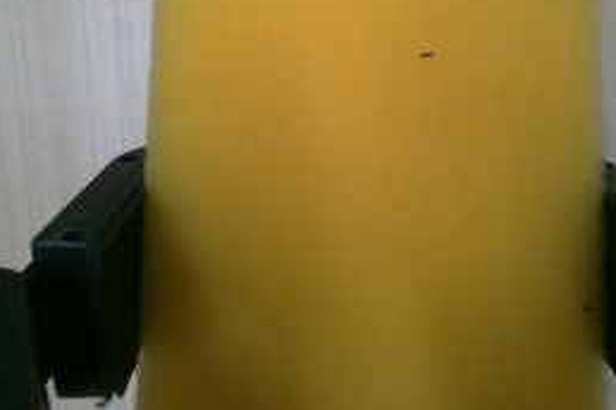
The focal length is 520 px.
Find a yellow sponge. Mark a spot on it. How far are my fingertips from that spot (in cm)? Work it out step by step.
Where the fingertips would meet: pixel (345, 165), depth ≈ 11.2 cm
Yellow sponge: pixel (373, 225), depth ≈ 7.3 cm
Forward = object depth − fingertip depth = 7.3 − 11.2 = -3.9 cm
Right of the fingertips ≈ 0.1 cm
Down from the fingertips ≈ 0.6 cm
Straight-line distance = √(forward² + right² + down²) = √((-3.9)² + 0.1² + 0.6²) = 3.9 cm
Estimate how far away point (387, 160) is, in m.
0.07
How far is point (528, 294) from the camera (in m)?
0.07
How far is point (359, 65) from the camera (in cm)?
7.4
